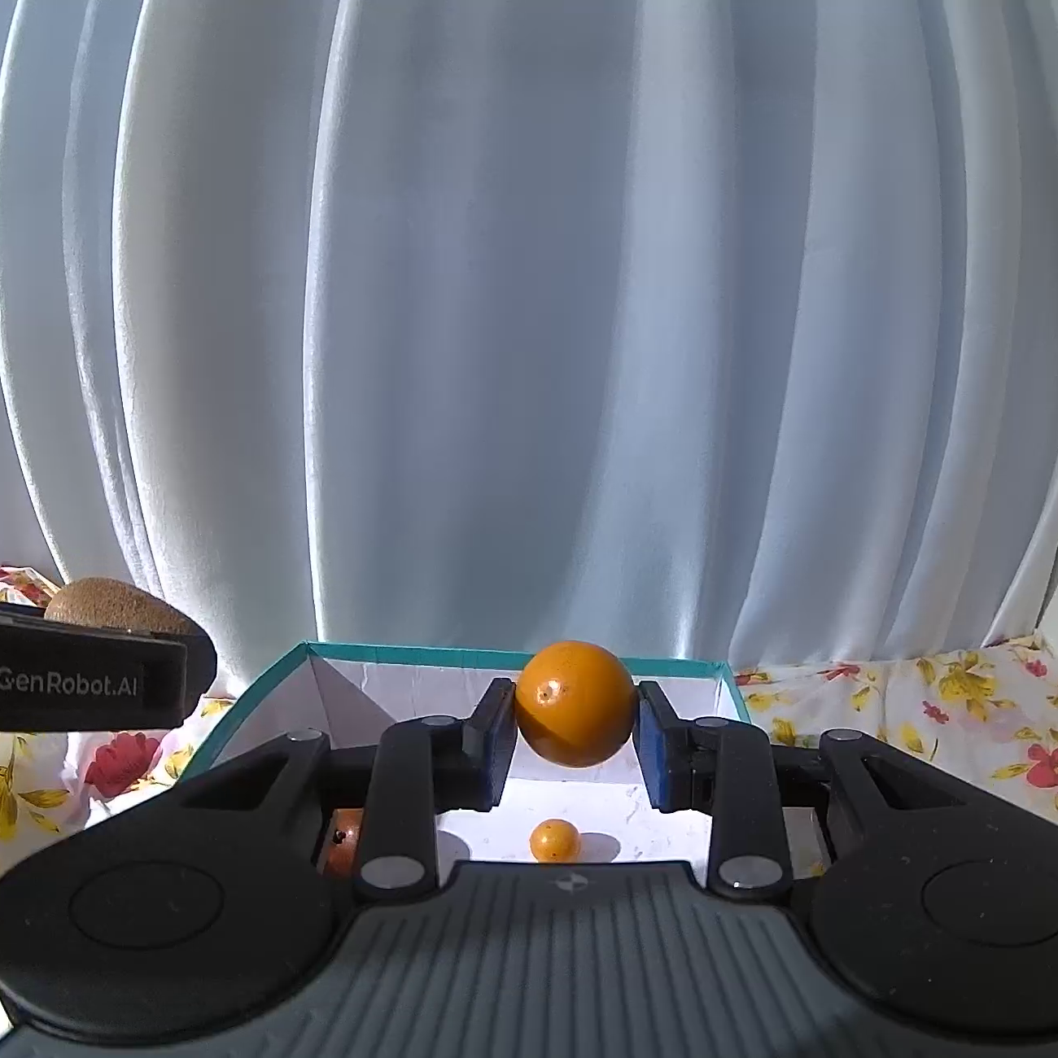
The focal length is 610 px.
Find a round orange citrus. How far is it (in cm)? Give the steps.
Pixel: (574, 714)
Opposite edges: (568, 767), (581, 642)
Size in the image = √((581 − 568)² + (767 − 642)²) = 126 px
Physical size ≈ 2.7 cm
Distance = focal length × physical size ÷ size in the image = 610 × 2.7 ÷ 126 = 13.1 cm
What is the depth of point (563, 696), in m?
0.122
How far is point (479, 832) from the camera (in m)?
0.366
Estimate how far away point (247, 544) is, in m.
0.423
